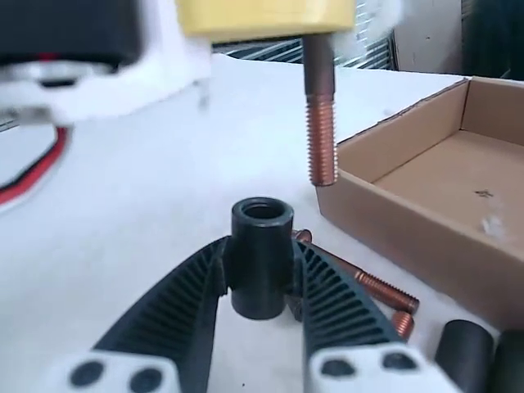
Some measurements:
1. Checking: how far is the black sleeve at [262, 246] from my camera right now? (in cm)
10.9
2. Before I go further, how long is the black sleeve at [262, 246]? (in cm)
4.0
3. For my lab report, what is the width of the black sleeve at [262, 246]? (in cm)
2.0
